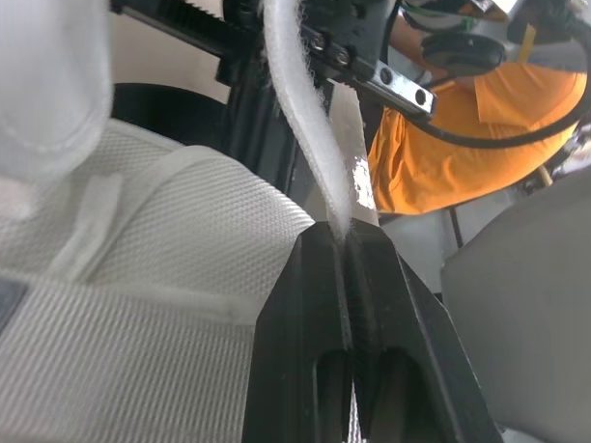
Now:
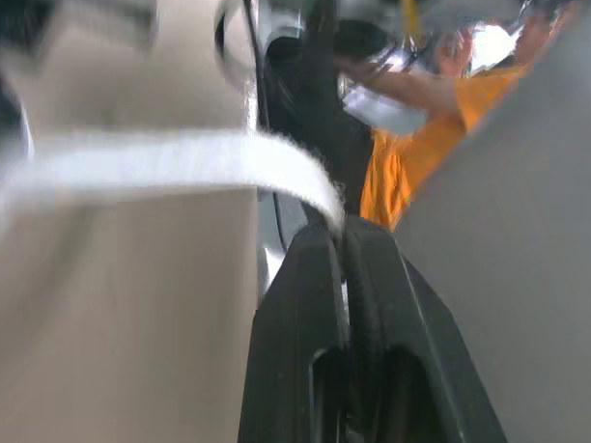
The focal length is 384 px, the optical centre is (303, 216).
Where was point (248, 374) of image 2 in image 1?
on the gripper
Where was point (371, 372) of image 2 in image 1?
on the gripper
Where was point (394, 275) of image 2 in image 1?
on the gripper
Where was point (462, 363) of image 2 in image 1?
on the gripper
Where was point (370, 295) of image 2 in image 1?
on the gripper
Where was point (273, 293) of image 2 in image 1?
on the gripper
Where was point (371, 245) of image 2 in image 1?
on the gripper
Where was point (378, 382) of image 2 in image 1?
on the gripper
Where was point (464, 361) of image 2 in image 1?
on the gripper
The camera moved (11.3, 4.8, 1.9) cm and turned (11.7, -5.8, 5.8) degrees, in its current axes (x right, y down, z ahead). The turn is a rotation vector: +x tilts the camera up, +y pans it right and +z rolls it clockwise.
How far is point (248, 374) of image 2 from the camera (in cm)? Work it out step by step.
Match in image 1: it moves with the camera, so can't triangulate
Depth: about 5.8 cm
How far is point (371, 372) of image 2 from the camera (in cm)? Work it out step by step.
Match in image 1: it moves with the camera, so can't triangulate
Depth: about 5.9 cm
